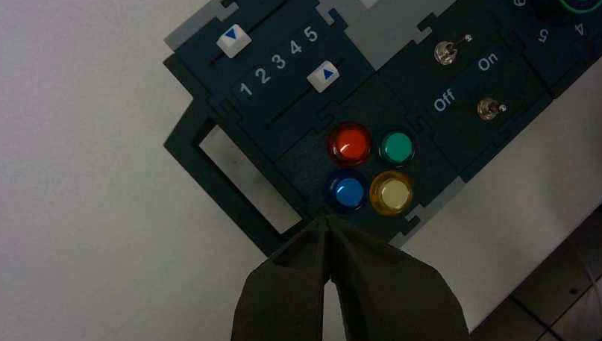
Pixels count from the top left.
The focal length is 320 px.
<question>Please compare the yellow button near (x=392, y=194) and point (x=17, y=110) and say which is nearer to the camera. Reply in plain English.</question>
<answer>Weighing the yellow button near (x=392, y=194) against point (x=17, y=110) for camera distance, the nearer is the yellow button near (x=392, y=194).</answer>
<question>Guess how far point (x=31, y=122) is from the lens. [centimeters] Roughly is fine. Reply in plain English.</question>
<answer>The distance between the lens and point (x=31, y=122) is 26 cm.</answer>
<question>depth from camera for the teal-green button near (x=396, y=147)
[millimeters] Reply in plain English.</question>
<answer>From the viewpoint of this photo, the teal-green button near (x=396, y=147) is 224 mm away.</answer>
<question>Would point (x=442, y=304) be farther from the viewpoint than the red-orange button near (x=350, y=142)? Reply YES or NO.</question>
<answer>NO</answer>
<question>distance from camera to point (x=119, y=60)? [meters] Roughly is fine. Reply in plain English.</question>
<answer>From the lens, point (x=119, y=60) is about 0.27 m away.</answer>
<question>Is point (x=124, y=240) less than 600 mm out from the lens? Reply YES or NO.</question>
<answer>YES</answer>
